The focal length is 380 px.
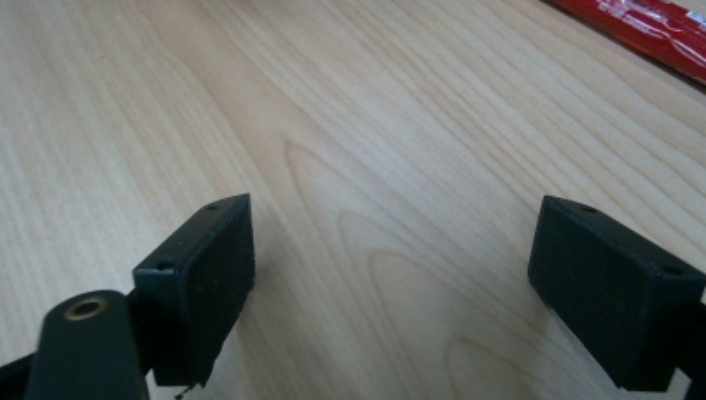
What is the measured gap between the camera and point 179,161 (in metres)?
0.12

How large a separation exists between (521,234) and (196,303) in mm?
90

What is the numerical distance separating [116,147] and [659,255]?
0.15 meters

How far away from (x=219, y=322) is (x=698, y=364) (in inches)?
3.24

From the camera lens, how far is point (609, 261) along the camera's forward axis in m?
0.07

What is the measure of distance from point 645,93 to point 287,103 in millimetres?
128

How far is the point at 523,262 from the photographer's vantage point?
10.8 cm

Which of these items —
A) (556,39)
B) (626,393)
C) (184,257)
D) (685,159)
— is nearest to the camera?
(184,257)

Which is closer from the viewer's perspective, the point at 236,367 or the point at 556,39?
the point at 236,367

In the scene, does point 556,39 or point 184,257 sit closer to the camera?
point 184,257

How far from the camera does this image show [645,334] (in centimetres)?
6.3

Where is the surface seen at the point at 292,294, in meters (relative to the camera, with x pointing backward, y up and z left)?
(-0.104, -0.026, 0.017)

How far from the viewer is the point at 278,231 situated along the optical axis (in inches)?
4.44

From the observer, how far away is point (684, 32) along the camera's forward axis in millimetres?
134

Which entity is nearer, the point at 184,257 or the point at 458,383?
the point at 184,257

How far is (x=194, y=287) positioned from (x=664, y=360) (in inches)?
3.20

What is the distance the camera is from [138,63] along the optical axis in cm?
14.5

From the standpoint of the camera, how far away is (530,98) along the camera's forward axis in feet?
0.44

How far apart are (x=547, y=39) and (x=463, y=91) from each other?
4.6 cm

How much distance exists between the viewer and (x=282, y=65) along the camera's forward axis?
144mm

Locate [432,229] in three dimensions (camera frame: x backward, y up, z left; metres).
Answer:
(-0.112, -0.009, -0.024)

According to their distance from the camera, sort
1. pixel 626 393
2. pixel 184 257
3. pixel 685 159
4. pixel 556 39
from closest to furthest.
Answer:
pixel 184 257 < pixel 626 393 < pixel 685 159 < pixel 556 39

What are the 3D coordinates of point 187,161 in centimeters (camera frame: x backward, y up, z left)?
(-12.4, 1.3, 5.4)
